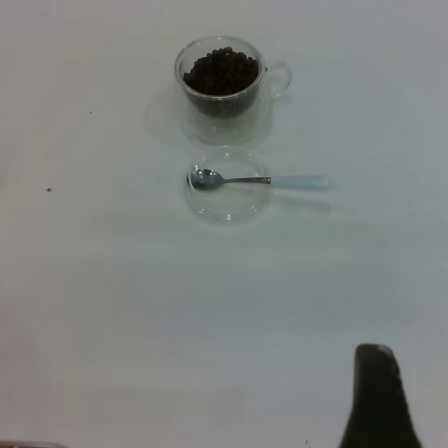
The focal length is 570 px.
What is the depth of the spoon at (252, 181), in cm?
57.0
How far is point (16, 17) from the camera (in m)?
0.712
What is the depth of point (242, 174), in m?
0.583
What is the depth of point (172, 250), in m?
0.535
